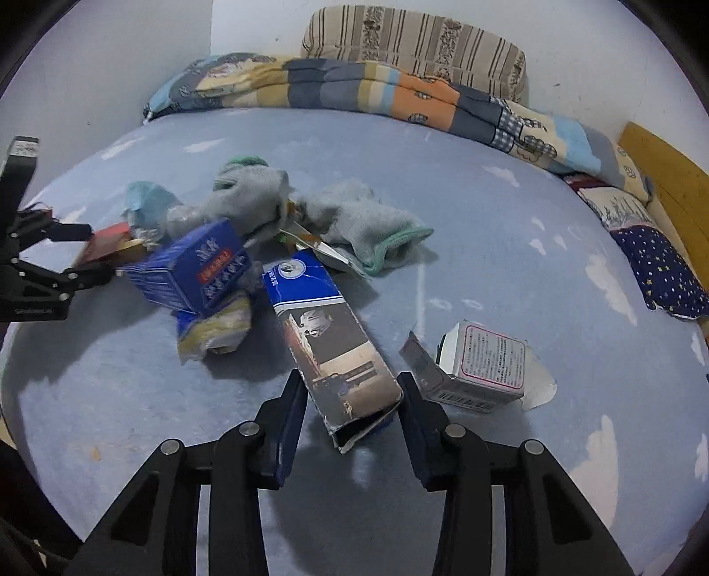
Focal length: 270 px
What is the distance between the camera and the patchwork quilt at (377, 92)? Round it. Measured from the camera, the patchwork quilt at (377, 92) is 55 centimeters away.
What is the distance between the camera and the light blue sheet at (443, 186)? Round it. Measured from the camera, the light blue sheet at (443, 186) is 34 centimeters away.
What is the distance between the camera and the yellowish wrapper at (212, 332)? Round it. Measured from the camera, the yellowish wrapper at (212, 332) is 12 centimeters away.
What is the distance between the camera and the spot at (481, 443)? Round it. Measured from the camera, the spot at (481, 443) is 7 centimeters away.
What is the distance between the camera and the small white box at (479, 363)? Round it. Measured from the camera, the small white box at (479, 363) is 12 centimeters away.
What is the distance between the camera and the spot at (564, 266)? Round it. Measured from the camera, the spot at (564, 266) is 26 centimeters away.
